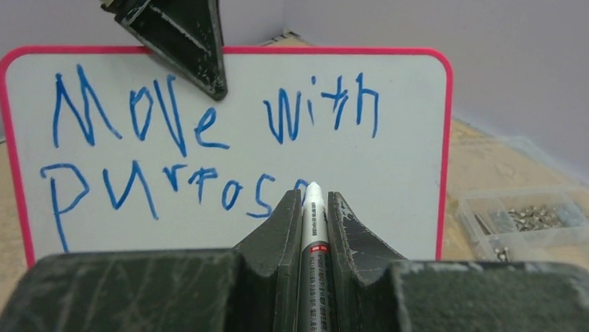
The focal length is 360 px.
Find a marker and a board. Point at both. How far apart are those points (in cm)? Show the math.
Marker: pixel (316, 315), depth ~ 8.8 cm
Board: pixel (154, 168), depth ~ 27.7 cm
Offset in the image plane ~ 13.1 cm
Depth offset = 27.7 - 8.8 = 18.9 cm
Total distance = sqrt(offset in the image plane**2 + depth offset**2) = sqrt(13.1**2 + 18.9**2) = 23.0 cm
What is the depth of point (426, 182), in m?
0.303
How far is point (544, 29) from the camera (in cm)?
52.3
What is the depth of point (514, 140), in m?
0.616
